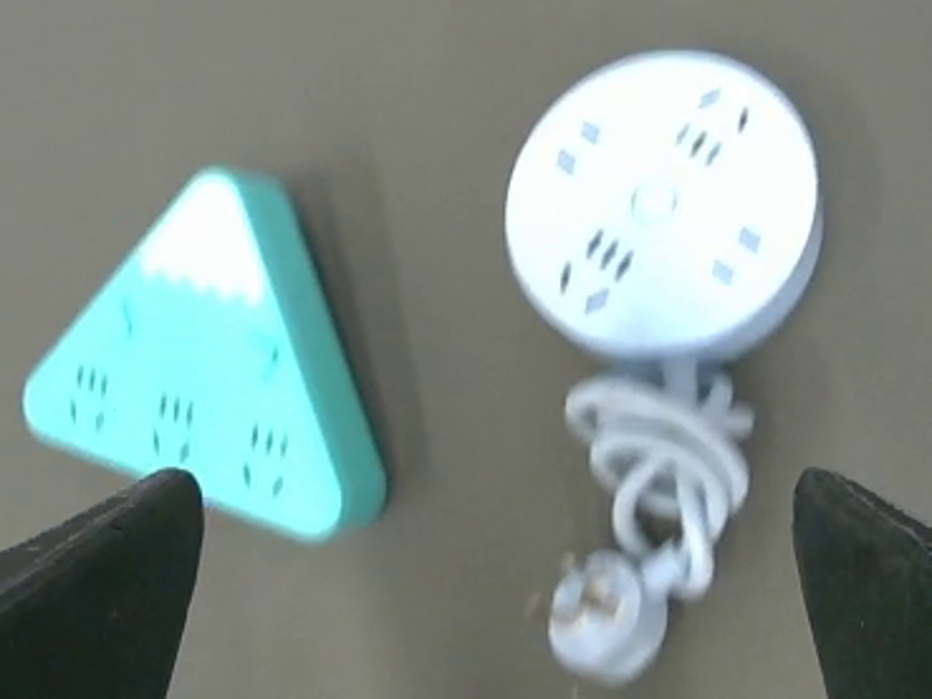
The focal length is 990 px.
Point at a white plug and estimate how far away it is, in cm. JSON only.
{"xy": [609, 622], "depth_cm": 30.6}
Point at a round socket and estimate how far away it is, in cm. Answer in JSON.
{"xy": [665, 200], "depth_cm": 31.7}
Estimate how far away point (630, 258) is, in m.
0.317
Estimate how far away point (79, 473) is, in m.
0.416
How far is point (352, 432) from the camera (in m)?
0.354
